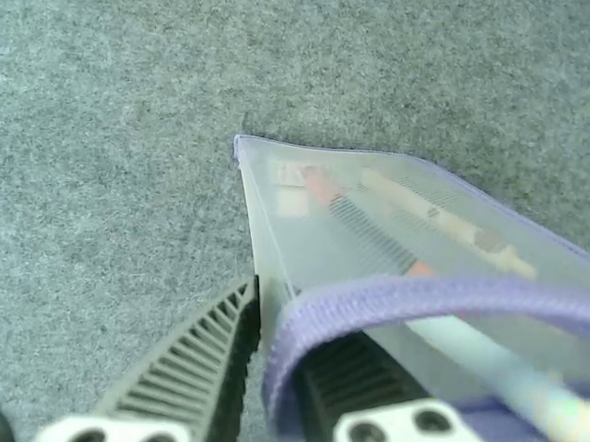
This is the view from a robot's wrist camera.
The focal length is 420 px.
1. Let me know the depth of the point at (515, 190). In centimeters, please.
The depth is 30.2 centimeters.
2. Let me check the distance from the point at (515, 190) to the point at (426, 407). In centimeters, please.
It's about 26.7 centimeters.
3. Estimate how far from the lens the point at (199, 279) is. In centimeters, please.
It's roughly 27.7 centimeters from the lens.
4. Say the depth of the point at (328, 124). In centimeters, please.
The camera is 29.2 centimeters from the point at (328, 124).
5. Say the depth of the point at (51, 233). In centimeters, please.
Maybe 27.0 centimeters.
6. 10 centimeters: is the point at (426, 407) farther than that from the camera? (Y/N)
N
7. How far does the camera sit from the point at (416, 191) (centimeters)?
28.2 centimeters.
